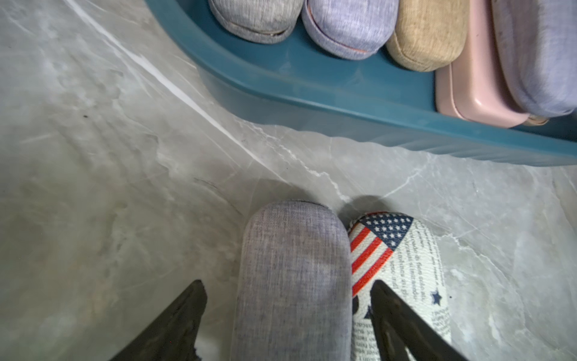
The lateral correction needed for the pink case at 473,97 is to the right.
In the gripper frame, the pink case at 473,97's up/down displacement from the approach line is 7.1 cm up.
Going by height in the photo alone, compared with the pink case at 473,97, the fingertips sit lower.
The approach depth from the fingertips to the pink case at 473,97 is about 9.3 cm.
